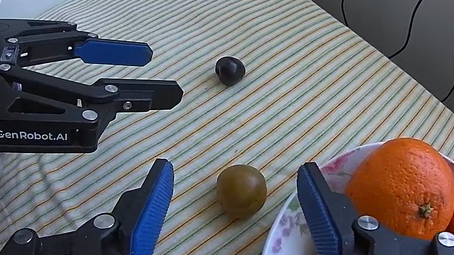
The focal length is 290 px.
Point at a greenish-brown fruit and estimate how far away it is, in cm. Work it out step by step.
Position in the image: (241, 190)
Endpoints: (216, 194), (267, 188)
Span in pixels = sqrt((267 - 216)^2 + (194 - 188)^2) = 51 px
Real span: about 3.1 cm
Distance = focal length * real span / span in pixels = 290 * 3.1 / 51 = 17.6 cm
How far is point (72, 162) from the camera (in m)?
0.193
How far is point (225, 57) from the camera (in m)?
0.239
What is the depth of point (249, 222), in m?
0.172
